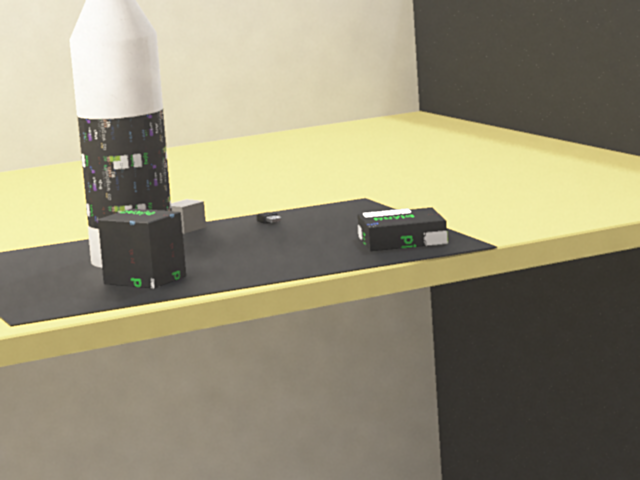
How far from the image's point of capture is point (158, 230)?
1.98m

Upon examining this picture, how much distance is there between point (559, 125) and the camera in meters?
2.66

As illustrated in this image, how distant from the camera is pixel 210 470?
2.94 metres

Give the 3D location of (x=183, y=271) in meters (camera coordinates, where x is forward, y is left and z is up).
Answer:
(2.014, 0.135, -0.031)

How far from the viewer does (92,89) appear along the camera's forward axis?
204.3 centimetres

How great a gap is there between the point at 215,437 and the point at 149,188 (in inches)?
36.48

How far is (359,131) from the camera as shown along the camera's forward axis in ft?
9.35

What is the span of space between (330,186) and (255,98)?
0.45 metres

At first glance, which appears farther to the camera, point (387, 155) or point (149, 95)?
point (387, 155)

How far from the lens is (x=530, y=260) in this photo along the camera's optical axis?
6.828 ft

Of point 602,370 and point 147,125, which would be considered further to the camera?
point 602,370

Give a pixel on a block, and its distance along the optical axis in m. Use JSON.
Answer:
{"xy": [191, 214], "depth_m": 2.234}

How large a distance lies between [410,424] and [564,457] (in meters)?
0.36

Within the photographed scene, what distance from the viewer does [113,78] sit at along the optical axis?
203.5cm

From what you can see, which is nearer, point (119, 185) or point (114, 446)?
point (119, 185)

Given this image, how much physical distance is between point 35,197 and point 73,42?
1.653 ft

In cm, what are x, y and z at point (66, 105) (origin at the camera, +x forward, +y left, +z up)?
(275.1, 34.3, 18.2)

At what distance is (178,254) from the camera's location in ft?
6.58
